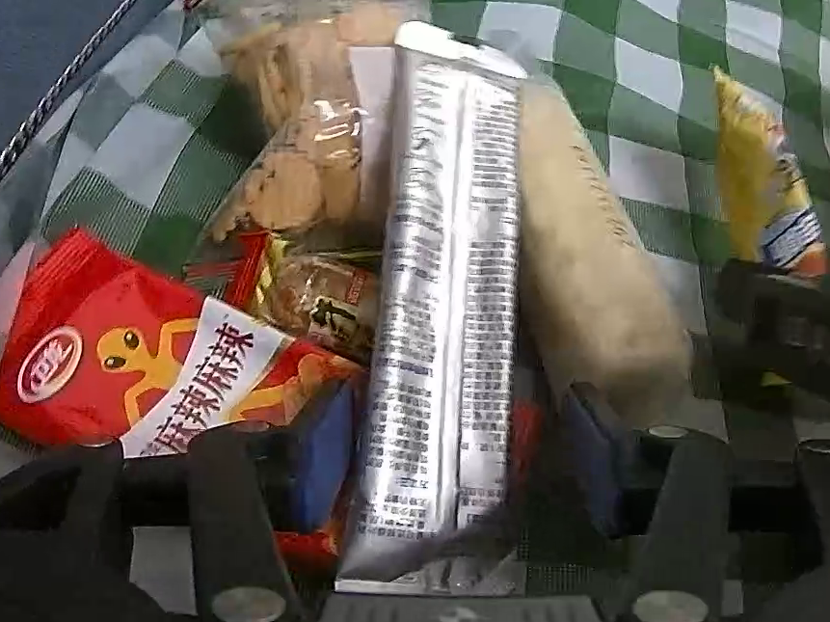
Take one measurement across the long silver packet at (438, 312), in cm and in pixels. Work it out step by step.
Physical span ≈ 3.3 cm
Edges: (381, 306), (514, 320)
Span in pixels = √((514 − 381)² + (320 − 306)²) = 134 px
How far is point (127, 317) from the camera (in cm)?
17.1
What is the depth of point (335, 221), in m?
0.202
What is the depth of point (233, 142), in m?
0.235
